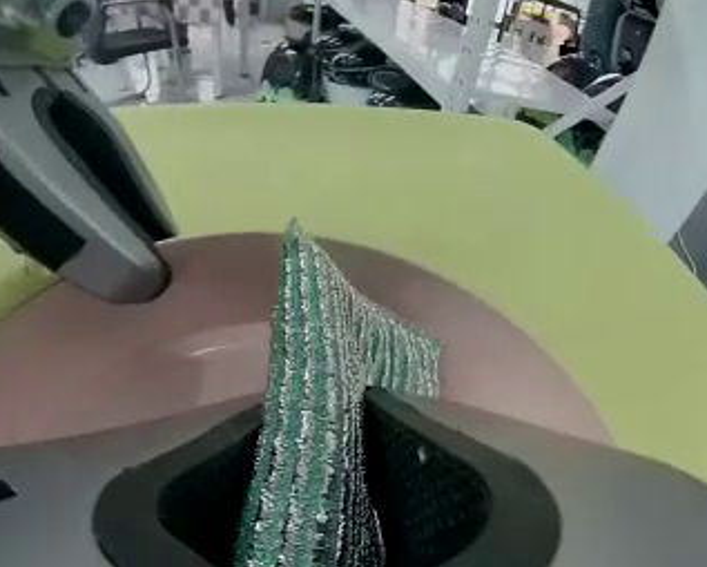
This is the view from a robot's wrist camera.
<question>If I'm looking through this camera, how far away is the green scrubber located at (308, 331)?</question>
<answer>0.099 metres</answer>
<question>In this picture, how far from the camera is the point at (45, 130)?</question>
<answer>0.079 metres</answer>
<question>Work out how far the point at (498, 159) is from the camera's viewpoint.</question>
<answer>0.305 metres</answer>
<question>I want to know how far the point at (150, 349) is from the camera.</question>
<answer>0.129 metres</answer>
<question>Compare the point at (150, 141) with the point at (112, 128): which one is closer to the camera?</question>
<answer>the point at (112, 128)</answer>
